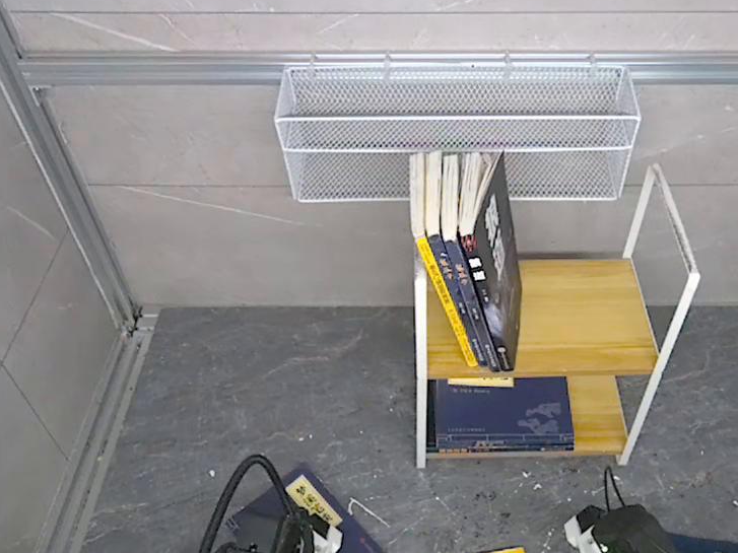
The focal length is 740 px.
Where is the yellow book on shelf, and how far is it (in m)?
(417, 167), 0.802 m
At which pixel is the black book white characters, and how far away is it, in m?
(488, 243), 0.802 m
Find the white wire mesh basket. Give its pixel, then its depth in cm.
(583, 126), 92.5 cm
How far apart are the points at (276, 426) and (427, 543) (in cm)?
29.4
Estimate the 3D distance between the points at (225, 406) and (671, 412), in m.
0.667
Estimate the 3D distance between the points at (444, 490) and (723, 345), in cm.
53.1
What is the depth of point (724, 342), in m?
1.203
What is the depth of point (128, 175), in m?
1.079
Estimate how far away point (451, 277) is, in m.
0.773
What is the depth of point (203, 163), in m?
1.058
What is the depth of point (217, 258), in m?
1.190
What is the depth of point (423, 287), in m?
0.767
